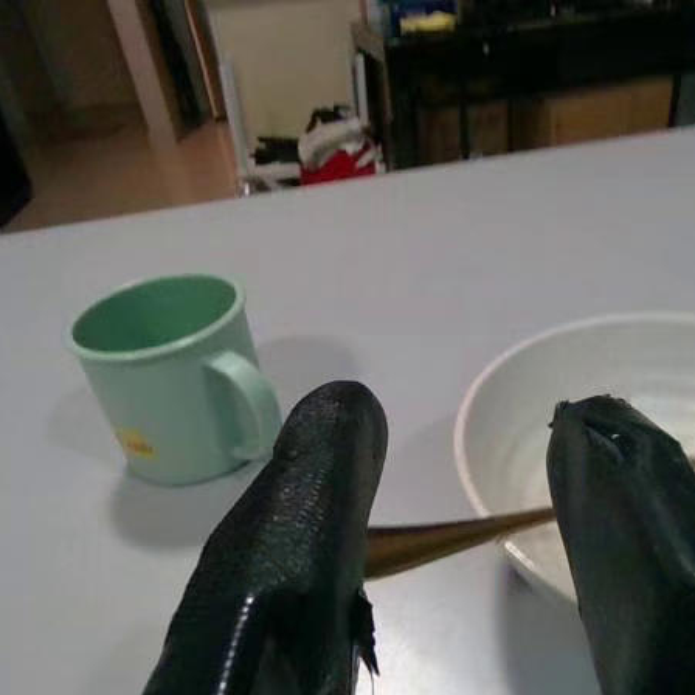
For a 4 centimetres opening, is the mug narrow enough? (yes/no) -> No.
